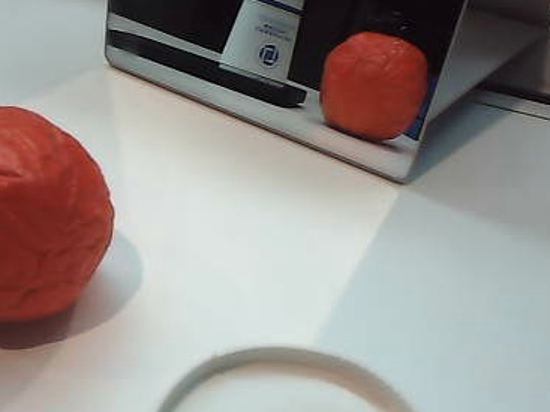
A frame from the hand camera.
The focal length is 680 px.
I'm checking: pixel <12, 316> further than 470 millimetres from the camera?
no
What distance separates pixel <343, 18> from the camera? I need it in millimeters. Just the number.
325
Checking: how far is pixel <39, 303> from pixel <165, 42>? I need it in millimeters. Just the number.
198
